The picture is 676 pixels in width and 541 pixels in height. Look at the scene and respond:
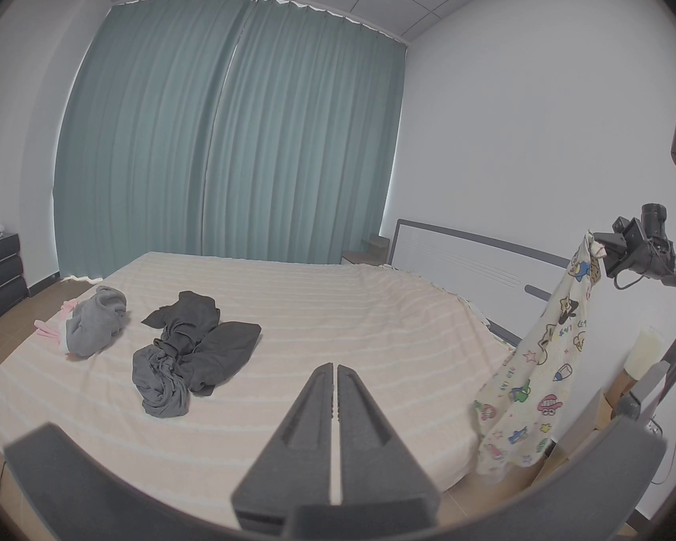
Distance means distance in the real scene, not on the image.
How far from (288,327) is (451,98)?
189.6 centimetres

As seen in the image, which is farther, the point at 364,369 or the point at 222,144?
the point at 222,144

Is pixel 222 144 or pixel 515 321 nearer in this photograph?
pixel 515 321

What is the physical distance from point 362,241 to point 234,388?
1.867m

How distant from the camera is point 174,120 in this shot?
111.6cm

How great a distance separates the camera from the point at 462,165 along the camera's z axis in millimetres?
1153

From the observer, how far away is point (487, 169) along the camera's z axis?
98.5cm

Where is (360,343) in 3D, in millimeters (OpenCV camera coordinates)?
(82, 259, 713)

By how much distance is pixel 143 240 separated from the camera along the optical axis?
1343 mm

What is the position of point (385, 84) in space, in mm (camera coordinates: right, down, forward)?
(489, -1864, 1585)

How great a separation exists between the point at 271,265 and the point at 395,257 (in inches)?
41.85

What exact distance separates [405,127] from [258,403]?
2.278 m

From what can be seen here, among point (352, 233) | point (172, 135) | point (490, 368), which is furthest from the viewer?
point (352, 233)

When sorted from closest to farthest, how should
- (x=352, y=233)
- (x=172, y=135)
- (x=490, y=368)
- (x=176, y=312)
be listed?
1. (x=176, y=312)
2. (x=490, y=368)
3. (x=172, y=135)
4. (x=352, y=233)

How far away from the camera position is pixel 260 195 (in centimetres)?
159.8

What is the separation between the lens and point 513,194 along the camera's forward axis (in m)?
0.850

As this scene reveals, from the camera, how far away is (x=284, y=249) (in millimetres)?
1826

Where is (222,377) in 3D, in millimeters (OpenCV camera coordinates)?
(-275, 259, 422)

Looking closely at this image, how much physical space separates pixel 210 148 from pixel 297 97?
2.830 ft

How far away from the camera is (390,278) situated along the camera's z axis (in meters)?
1.245

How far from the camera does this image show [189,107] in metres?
1.120

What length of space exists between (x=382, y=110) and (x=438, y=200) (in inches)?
45.33

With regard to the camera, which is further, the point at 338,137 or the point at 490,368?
the point at 338,137
